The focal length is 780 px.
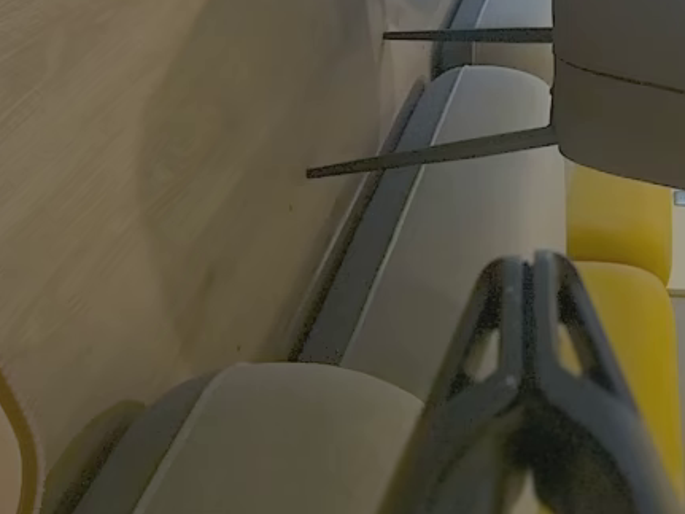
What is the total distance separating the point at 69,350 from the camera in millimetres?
804

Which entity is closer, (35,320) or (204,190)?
(35,320)

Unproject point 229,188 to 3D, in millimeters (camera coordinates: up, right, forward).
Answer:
(91, -140, 1066)

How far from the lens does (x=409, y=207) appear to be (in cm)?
141.9

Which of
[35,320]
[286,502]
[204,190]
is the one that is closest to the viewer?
[286,502]

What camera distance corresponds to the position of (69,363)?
2.643 feet

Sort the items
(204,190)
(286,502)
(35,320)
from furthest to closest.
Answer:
(204,190), (35,320), (286,502)

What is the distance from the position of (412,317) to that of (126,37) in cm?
57.6

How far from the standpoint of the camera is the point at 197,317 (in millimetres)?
1014

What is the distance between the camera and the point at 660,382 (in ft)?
6.340

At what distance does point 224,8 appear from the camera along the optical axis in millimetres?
1019

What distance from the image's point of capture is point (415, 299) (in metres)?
1.238

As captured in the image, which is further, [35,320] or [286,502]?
[35,320]

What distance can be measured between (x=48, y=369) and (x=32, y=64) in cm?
26.9

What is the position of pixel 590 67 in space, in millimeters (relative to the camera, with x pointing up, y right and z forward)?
(259, 331, 1005)

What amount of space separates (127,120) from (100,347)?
8.96 inches

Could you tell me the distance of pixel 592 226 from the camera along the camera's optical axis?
224.9 cm

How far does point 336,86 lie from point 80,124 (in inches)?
25.48

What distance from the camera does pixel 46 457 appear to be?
2.584ft

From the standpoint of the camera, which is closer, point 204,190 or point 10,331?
point 10,331

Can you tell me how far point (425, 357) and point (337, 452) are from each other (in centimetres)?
43.3

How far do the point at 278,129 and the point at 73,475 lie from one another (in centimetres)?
55.4

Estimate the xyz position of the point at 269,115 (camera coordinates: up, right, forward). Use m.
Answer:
(0.204, -0.102, 1.155)
